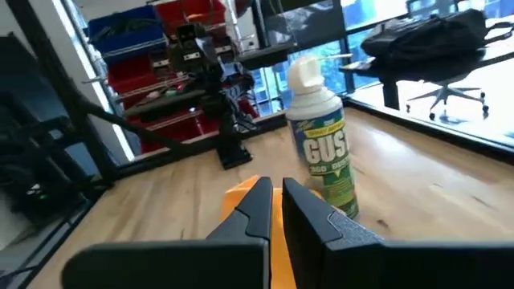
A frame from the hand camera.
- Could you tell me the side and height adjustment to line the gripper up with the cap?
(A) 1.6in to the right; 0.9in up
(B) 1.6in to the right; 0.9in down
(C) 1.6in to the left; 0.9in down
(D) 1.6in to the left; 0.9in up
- (A) 1.6in to the right; 0.9in up
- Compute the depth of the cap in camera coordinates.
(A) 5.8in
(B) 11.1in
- (B) 11.1in
